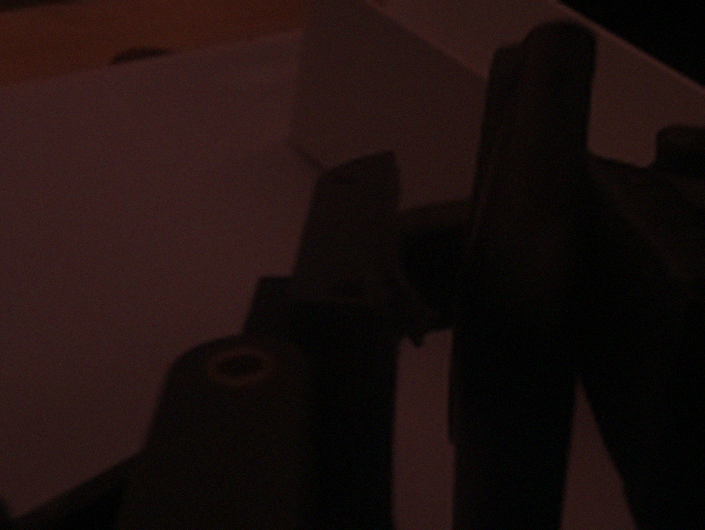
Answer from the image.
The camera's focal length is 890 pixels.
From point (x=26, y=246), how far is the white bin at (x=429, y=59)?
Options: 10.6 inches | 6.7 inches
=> 6.7 inches
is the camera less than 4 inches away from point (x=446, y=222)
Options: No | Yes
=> No
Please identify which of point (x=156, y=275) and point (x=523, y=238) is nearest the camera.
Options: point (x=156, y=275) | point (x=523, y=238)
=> point (x=523, y=238)
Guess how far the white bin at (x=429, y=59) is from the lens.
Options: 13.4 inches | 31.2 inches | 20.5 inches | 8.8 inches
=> 13.4 inches
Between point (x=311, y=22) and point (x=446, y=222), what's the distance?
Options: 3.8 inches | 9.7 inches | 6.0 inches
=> 9.7 inches
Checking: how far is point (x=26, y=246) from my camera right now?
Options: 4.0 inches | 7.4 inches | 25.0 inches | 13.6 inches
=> 13.6 inches
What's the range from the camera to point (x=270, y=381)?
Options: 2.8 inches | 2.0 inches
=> 2.8 inches
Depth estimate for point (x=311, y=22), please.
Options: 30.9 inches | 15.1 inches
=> 15.1 inches
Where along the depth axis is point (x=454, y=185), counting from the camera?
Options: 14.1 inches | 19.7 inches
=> 14.1 inches
